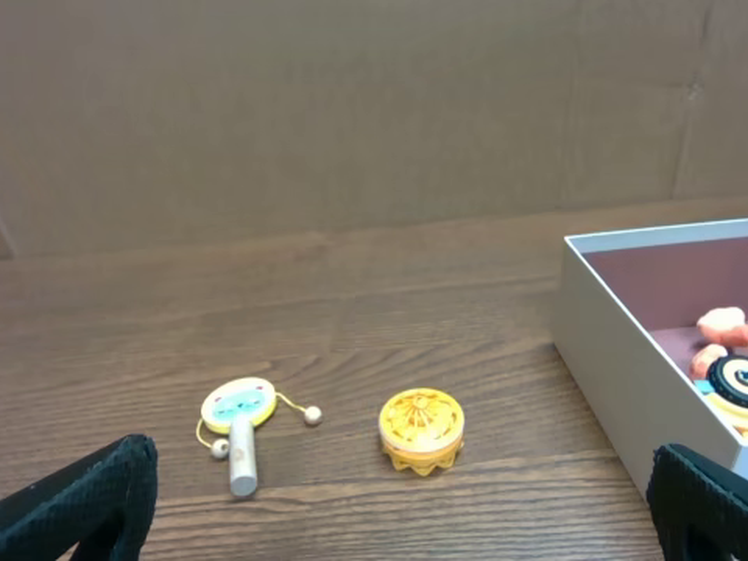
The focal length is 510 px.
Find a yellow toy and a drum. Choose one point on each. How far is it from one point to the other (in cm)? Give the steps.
Yellow toy: at (421, 429), depth ≈ 29.9 cm
Drum: at (237, 412), depth ≈ 33.7 cm
Gap in the image plane ≈ 12.1 cm
Depth gap = 33.7 − 29.9 = 3.8 cm
Total distance = √(gap in the image plane² + depth gap²) = √(12.1² + 3.8²) = 12.7 cm
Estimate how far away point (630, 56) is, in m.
0.547
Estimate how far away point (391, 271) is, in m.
0.516
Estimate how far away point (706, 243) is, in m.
0.364
